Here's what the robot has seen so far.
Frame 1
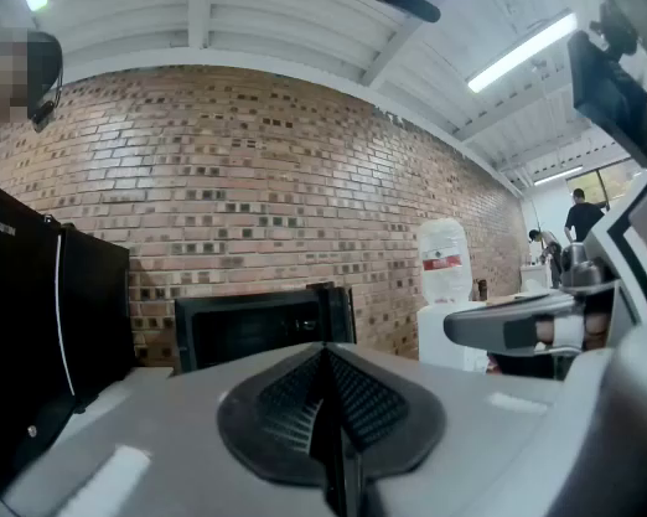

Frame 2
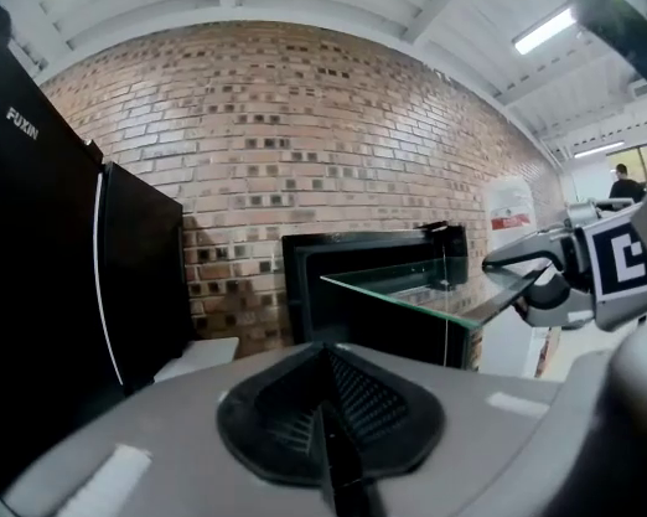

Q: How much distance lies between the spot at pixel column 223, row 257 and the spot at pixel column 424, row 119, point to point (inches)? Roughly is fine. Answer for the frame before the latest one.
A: about 85 in
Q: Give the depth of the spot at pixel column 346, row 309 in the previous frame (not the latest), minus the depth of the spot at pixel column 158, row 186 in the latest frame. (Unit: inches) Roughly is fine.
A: -3 in
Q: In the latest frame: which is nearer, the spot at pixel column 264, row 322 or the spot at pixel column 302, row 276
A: the spot at pixel column 302, row 276
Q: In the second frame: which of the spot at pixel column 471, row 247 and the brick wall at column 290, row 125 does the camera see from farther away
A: the spot at pixel column 471, row 247
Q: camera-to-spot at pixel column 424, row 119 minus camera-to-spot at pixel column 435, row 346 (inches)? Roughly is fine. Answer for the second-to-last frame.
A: about 29 in
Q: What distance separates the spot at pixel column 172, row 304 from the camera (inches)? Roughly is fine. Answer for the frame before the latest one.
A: about 23 in
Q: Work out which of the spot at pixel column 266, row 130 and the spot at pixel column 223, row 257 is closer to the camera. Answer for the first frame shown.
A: the spot at pixel column 223, row 257
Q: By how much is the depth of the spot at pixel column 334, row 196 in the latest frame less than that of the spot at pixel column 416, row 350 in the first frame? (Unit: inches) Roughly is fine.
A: 14 in
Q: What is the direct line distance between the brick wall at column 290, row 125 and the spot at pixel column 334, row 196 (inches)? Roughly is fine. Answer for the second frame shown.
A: about 13 in
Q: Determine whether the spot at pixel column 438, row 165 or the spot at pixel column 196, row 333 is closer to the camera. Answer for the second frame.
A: the spot at pixel column 196, row 333
